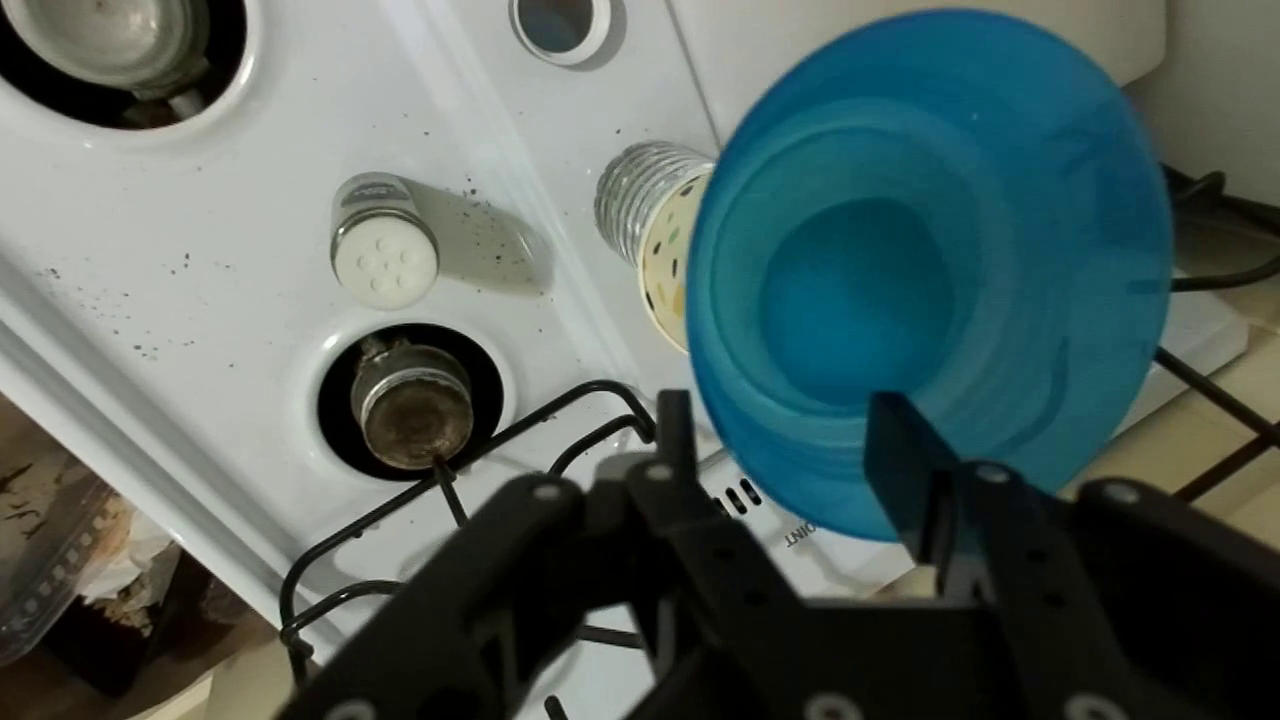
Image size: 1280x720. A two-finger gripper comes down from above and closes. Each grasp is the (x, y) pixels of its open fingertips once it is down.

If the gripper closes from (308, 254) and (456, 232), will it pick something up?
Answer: Yes

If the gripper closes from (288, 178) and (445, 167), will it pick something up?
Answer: No

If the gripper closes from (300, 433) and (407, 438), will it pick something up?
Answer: No

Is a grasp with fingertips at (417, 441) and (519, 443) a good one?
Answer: No

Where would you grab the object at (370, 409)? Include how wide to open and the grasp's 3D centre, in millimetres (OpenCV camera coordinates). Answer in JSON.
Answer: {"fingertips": [[339, 402], [481, 425]], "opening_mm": 79, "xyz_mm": [-130, 29, 411]}

